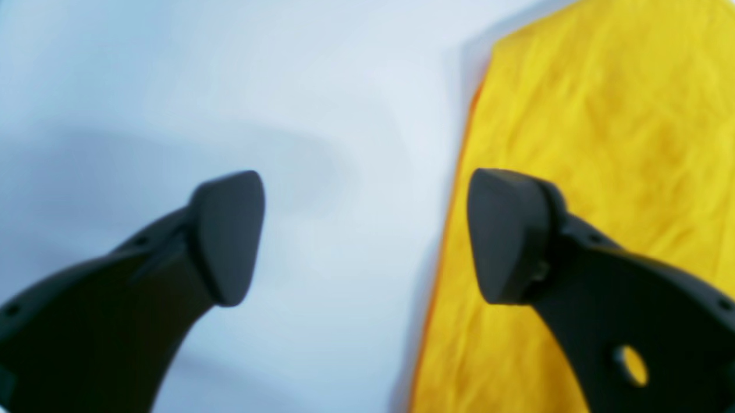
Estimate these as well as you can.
Relative to the camera, point (407, 196) sits at a depth of 17.2cm.
Going straight from point (533, 70) to point (429, 89) covers 6.2cm.
Looking through the camera, point (429, 89) is about 17.3cm away.
